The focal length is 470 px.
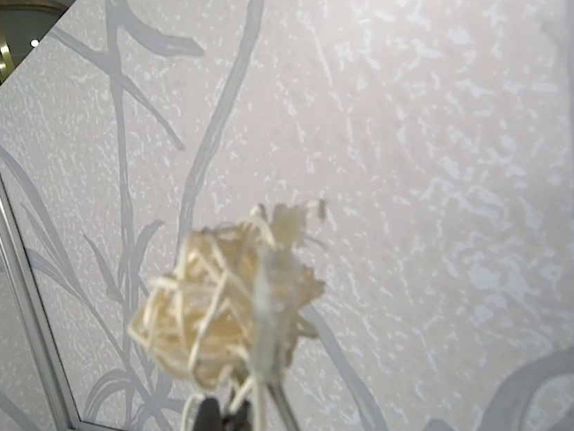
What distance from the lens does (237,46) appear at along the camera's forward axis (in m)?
0.404

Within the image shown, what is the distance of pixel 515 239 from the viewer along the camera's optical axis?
1.108 feet

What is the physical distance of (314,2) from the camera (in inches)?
13.90

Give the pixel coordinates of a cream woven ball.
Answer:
(227, 307)

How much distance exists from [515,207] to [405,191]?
0.231 ft

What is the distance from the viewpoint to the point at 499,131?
31.9cm

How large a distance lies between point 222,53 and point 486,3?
0.712ft

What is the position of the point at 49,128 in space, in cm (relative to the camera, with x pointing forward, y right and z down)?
(62.0, -34.2, -11.5)

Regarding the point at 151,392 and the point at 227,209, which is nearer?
the point at 227,209

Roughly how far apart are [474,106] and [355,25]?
9.7 centimetres

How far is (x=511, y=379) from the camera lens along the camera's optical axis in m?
0.372

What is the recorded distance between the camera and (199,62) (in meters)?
0.431

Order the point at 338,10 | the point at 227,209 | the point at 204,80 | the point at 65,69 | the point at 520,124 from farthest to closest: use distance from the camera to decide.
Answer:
1. the point at 65,69
2. the point at 227,209
3. the point at 204,80
4. the point at 338,10
5. the point at 520,124

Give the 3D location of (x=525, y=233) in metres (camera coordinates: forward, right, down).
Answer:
(0.333, 0.151, 0.008)

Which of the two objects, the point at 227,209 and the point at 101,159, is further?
the point at 101,159

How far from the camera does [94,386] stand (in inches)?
29.62

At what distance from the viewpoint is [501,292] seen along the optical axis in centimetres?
35.4

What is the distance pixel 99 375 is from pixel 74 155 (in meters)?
0.334
